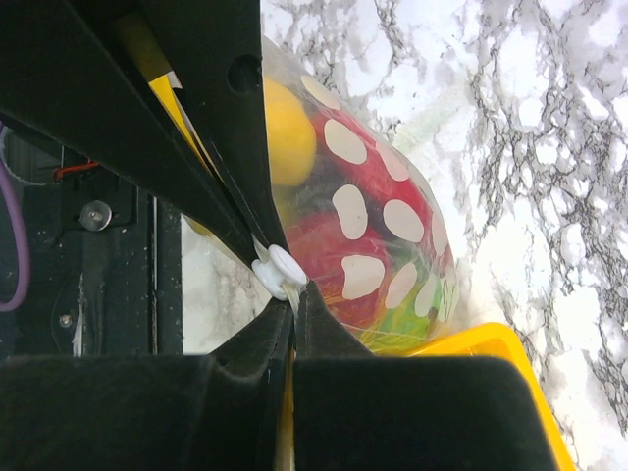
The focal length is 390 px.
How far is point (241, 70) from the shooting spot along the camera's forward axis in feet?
0.261

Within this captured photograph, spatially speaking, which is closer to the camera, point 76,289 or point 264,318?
point 264,318

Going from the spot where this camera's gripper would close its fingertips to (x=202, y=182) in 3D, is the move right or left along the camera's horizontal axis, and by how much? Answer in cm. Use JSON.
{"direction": "left", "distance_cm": 2.3}

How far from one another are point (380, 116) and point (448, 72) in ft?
0.284

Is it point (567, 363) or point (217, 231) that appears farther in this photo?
point (567, 363)

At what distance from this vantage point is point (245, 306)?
0.352 metres

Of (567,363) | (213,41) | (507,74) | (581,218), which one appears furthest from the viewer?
(507,74)

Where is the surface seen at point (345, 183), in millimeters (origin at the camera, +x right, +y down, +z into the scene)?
(15, -27, 195)

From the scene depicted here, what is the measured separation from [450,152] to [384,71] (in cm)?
10.9

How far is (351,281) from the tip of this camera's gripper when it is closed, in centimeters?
4.5

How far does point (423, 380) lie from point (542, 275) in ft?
1.229

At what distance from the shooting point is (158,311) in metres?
0.357

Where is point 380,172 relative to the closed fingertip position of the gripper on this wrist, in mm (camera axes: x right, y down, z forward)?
(42, -57, 69)

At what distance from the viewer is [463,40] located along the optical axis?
0.397 metres

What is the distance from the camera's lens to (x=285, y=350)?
0.274ft

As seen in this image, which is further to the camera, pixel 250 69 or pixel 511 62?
pixel 511 62

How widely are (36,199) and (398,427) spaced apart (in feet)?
1.470

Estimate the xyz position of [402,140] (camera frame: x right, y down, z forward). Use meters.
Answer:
(0.085, -0.095, 0.378)

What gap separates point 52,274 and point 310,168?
312mm

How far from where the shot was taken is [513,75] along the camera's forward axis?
38.8 centimetres

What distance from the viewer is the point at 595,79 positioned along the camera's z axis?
38.4 cm

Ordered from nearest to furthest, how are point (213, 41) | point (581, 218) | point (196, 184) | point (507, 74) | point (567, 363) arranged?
point (213, 41) < point (196, 184) < point (567, 363) < point (581, 218) < point (507, 74)

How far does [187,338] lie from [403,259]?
227 mm

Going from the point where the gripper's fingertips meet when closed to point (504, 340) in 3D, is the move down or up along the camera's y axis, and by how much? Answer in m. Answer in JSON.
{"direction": "down", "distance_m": 0.056}

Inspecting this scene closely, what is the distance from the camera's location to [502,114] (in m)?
0.380

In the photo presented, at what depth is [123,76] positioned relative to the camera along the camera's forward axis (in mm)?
66

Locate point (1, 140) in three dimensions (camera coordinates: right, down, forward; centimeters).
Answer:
(-32.2, -9.9, 38.9)
